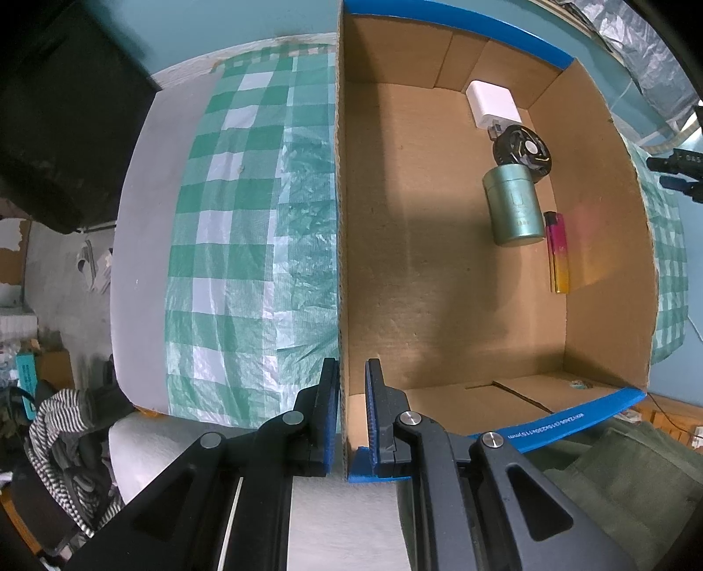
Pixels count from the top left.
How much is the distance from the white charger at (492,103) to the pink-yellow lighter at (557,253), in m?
~0.158 metres
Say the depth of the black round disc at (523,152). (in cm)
~17.9 centimetres
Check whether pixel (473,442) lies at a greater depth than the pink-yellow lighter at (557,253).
no
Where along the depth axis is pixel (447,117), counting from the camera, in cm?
~21.1 centimetres
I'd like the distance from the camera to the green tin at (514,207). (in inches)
~6.7 inches
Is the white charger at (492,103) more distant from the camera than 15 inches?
no
